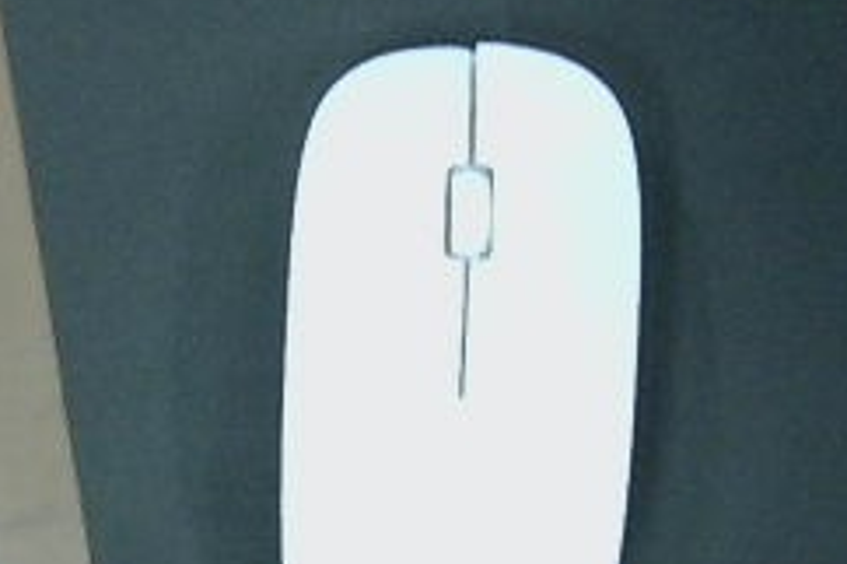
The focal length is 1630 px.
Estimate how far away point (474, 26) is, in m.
0.28
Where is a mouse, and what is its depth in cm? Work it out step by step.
Position in the image: (467, 201)
Opposite edges: (285, 367), (635, 381)
Size in the image = √((635 − 285)² + (381 − 367)²) = 350 px
Real size ≈ 5.9 cm
Depth = focal length × real size ÷ size in the image = 1630 × 5.9 ÷ 350 = 27.5 cm
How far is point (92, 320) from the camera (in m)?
0.29
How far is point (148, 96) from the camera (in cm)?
28.0
